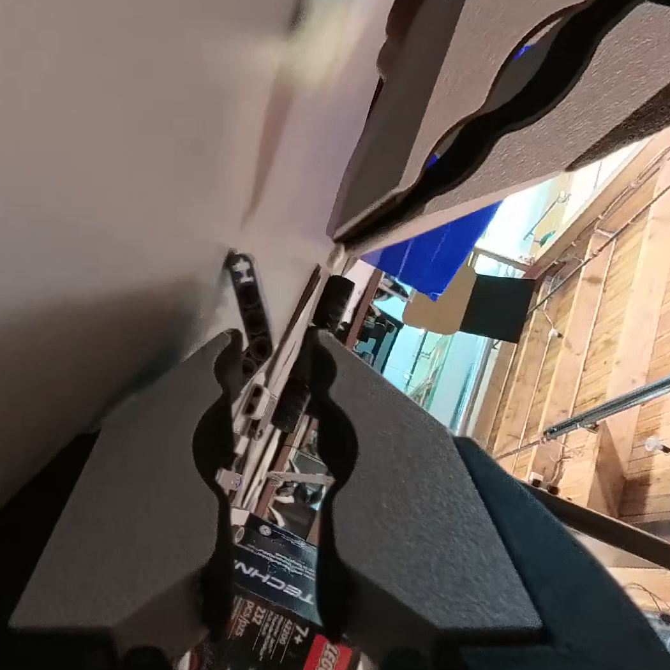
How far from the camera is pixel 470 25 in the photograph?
0.434ft

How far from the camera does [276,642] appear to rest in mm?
365

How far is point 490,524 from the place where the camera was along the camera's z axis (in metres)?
0.078

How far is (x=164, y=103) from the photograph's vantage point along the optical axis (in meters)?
0.080

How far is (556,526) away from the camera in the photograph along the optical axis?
0.079 metres
